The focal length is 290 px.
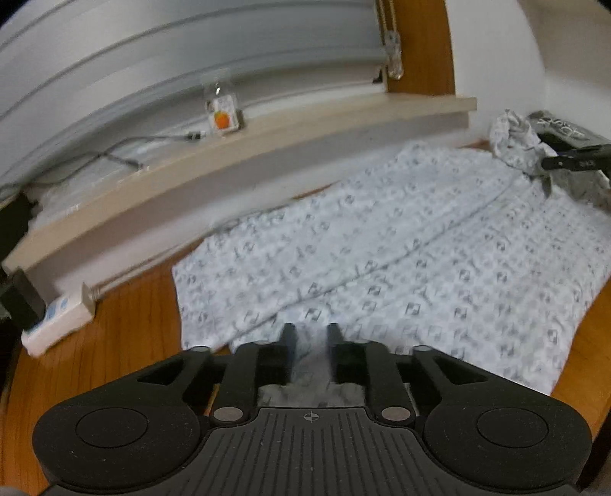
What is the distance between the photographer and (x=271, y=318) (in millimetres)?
214

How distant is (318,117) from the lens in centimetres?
32.0

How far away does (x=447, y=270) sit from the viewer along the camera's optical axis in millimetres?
225

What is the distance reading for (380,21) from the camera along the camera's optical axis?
1.196 ft

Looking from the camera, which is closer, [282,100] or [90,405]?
[90,405]

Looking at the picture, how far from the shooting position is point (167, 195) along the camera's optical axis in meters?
0.317

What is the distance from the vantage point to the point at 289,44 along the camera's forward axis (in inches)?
13.23

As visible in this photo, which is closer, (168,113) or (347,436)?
(347,436)

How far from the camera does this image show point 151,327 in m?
0.237

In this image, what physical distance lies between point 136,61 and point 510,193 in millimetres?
524

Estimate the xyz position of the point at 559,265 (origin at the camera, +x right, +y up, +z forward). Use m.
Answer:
(0.237, -0.004, 0.200)

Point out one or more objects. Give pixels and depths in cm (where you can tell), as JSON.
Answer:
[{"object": "pale garment", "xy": [420, 248], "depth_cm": 25.4}, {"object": "small bottle", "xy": [223, 111], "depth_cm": 30.8}, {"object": "white box", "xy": [57, 321]}, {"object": "pale window sill", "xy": [267, 141]}, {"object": "wooden table", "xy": [126, 324], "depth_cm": 24.4}]

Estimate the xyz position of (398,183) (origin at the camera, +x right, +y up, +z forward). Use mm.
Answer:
(113, 103, 359)

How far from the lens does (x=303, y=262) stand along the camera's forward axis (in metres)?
0.264

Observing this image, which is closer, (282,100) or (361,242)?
(361,242)

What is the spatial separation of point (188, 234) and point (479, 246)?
340 mm

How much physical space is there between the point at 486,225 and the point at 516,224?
0.041 metres

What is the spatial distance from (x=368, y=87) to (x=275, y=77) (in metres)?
0.185
